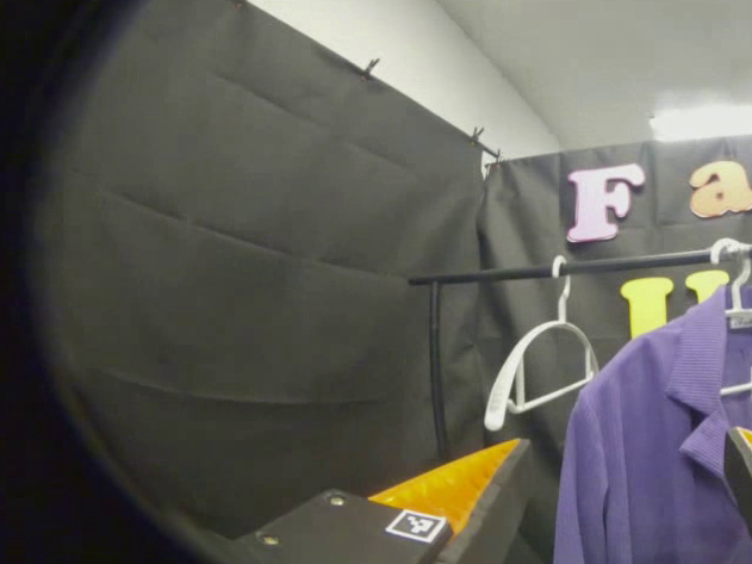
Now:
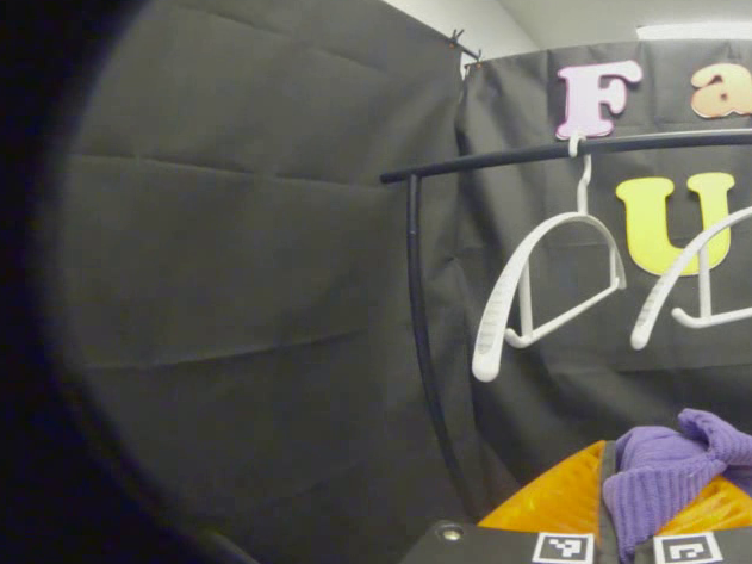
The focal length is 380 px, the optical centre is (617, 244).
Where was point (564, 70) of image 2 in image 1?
[574, 174]
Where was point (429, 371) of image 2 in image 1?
[444, 437]
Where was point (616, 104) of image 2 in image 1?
[621, 208]
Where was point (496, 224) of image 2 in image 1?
[512, 317]
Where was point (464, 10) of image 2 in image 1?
[486, 104]
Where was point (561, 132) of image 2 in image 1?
[572, 235]
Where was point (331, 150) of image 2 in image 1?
[365, 242]
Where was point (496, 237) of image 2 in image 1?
[511, 328]
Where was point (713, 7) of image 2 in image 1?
[719, 95]
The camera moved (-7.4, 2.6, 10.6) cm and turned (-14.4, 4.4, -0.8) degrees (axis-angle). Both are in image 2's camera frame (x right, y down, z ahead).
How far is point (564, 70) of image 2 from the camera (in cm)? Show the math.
In image 1: (574, 174)
Lens distortion: too large to triangulate
Estimated depth ≈ 116.9 cm
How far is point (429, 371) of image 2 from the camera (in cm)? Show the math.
In image 1: (444, 437)
Lens distortion: too large to triangulate
Estimated depth ≈ 44.0 cm
